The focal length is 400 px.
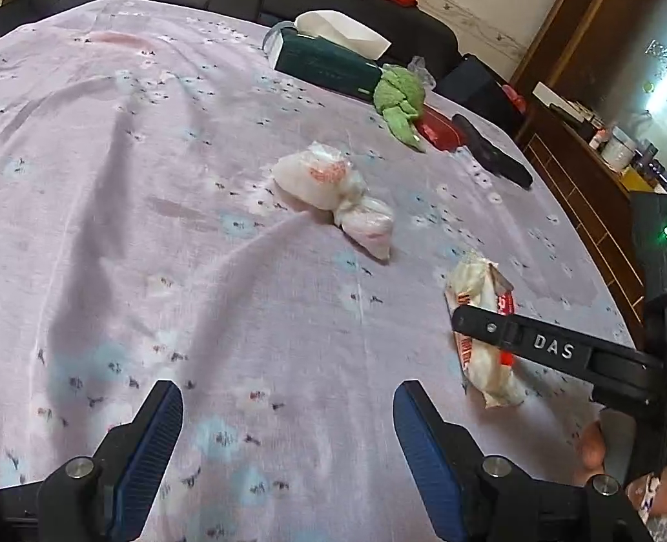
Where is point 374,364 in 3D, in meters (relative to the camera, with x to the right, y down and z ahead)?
(0.024, 0.053, 0.224)

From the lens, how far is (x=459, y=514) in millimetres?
66

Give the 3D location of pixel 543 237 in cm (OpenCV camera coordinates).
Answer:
(29.0, -4.7, 49.0)

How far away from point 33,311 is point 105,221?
7.1 cm

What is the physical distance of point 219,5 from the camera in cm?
121.7

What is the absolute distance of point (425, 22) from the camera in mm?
1407

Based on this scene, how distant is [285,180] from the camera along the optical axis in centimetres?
27.8

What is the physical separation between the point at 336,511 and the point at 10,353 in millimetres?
166

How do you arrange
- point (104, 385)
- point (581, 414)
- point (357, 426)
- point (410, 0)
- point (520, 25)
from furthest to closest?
point (520, 25), point (410, 0), point (581, 414), point (357, 426), point (104, 385)

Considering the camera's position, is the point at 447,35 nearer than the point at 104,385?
No

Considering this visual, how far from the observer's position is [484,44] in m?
1.590

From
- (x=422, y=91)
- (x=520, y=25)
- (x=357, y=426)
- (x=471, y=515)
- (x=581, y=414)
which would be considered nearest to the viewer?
(x=471, y=515)

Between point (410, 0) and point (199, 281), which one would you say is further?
point (410, 0)

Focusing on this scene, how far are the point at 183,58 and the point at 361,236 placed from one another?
33.4 centimetres

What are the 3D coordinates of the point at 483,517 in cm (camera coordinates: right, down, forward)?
(3.2, 4.8, 6.4)

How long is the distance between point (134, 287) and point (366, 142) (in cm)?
31.9

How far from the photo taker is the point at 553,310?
0.366 m

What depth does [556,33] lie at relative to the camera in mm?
1242

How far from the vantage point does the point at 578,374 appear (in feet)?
0.497

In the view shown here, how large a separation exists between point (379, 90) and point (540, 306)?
0.347m

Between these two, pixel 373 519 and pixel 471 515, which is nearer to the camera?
pixel 471 515

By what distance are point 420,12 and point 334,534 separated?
1.816m

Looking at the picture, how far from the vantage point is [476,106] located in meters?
1.323
